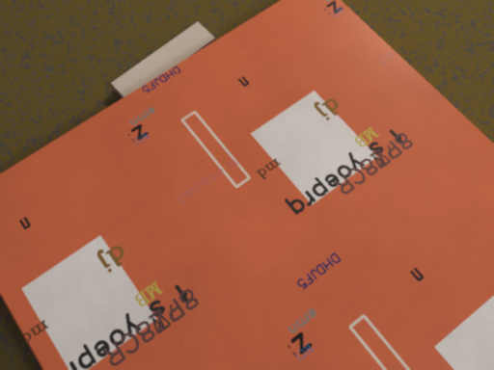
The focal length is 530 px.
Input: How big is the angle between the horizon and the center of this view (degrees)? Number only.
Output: 67
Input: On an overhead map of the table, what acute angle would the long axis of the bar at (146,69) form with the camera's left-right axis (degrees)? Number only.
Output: 42
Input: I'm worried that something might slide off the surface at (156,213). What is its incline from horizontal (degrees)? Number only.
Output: 0
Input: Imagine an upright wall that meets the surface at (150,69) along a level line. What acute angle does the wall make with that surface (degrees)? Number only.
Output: 90
